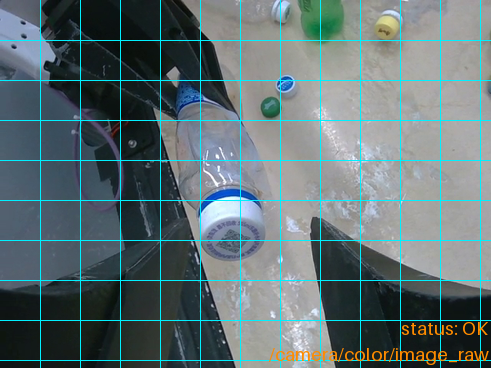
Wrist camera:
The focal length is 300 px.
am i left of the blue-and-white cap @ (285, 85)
Yep.
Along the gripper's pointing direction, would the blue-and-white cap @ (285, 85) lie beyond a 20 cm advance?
Yep.
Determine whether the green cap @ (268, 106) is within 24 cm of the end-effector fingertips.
Nope.
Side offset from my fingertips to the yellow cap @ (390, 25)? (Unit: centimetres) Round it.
Right by 18 cm.
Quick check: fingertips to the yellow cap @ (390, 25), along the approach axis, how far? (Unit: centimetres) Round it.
32 cm.
